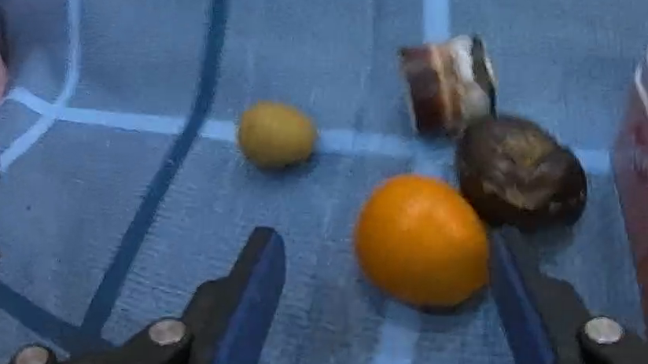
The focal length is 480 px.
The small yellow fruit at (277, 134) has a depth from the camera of 16.9 cm.
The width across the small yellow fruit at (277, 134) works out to 2.9 cm.
